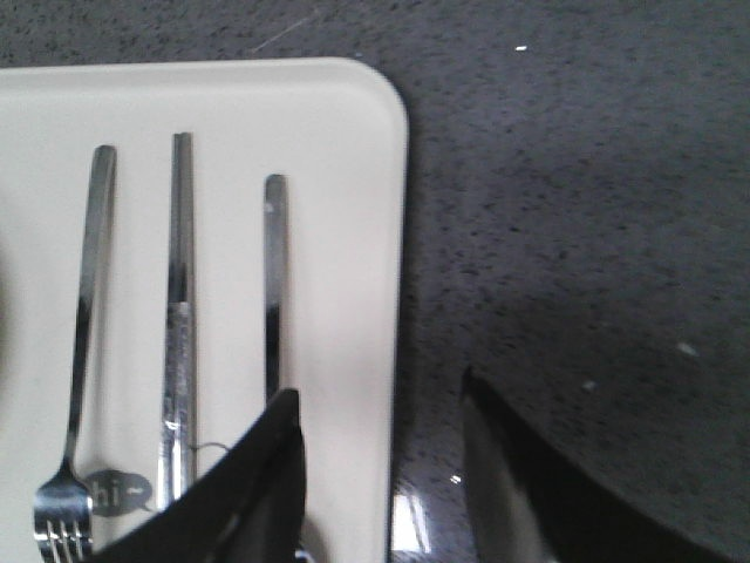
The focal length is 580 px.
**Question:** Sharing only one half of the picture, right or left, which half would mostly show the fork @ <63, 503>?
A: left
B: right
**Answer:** A

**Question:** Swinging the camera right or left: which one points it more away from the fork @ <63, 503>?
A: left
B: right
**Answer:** B

